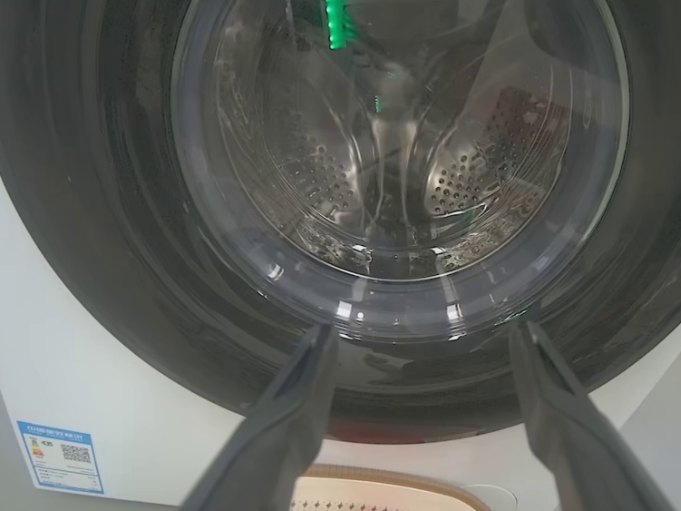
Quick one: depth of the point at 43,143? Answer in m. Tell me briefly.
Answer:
The point at 43,143 has a depth from the camera of 0.298 metres.
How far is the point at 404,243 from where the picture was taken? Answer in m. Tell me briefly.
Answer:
Along the camera's viewing axis, the point at 404,243 is 0.376 metres out.
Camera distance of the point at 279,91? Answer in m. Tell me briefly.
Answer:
The z-distance from the camera to the point at 279,91 is 0.332 metres.
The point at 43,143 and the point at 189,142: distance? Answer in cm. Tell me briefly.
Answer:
Going straight from the point at 43,143 to the point at 189,142 covers 8.2 centimetres.
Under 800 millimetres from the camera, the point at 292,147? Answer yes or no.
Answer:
Yes.
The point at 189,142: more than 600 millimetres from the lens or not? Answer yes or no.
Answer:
No.
